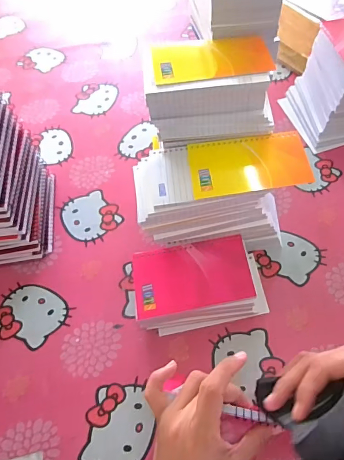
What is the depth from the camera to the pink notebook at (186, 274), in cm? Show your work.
Edge pixels: (134, 290), (250, 270)
True size parallel to the image plane ~ 13.4 cm
Size in the image = sqrt((250 - 134)**2 + (290 - 270)**2) = 118 px
Focal length ~ 370 px
Distance = focal length * true size / size in the image = 370 * 13.4 / 118 = 42.0 cm
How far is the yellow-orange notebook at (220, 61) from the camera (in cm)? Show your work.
Edge pixels: (152, 67), (270, 54)
True size parallel to the image plane ~ 13.2 cm
Size in the image = sqrt((270 - 152)**2 + (67 - 54)**2) = 119 px
Distance = focal length * true size / size in the image = 370 * 13.2 / 119 = 41.0 cm
